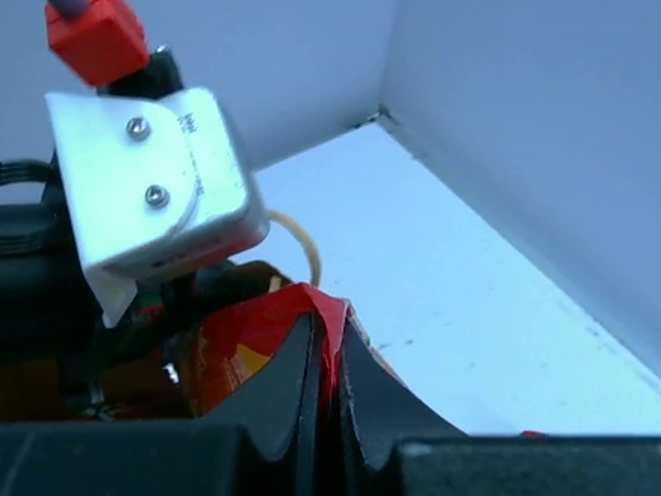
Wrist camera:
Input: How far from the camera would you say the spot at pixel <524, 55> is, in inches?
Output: 26.2 in.
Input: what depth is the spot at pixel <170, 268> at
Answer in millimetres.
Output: 159 mm.
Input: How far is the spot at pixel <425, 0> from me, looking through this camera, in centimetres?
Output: 75.4 cm.
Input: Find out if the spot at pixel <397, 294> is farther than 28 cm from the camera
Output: Yes.
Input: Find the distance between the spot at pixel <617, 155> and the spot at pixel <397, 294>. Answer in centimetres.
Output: 28.0 cm.
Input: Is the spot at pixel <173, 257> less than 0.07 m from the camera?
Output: No.
